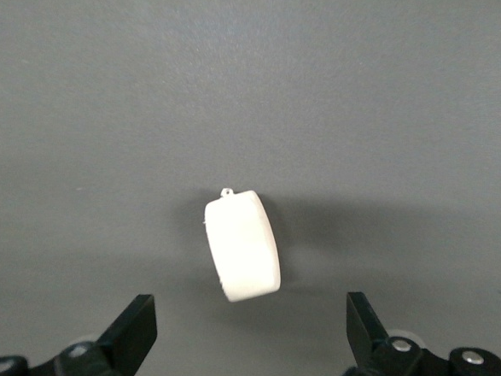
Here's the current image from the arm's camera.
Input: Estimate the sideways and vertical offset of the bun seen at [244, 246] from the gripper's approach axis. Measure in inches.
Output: 0.2 inches left, 1.1 inches up
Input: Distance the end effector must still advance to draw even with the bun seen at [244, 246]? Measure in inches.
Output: About 0.9 inches
